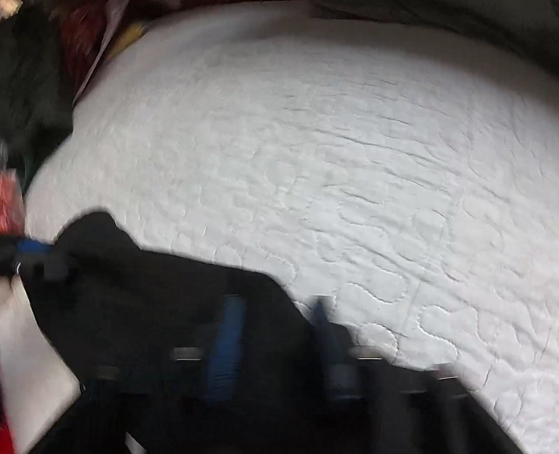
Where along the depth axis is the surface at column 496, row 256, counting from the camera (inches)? 4.7 in
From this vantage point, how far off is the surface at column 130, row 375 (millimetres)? 61 mm
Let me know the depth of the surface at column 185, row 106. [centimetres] 24.6 cm
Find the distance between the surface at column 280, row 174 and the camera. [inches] 7.1 in
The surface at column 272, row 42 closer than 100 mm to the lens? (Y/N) N
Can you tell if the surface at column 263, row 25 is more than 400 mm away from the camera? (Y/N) N
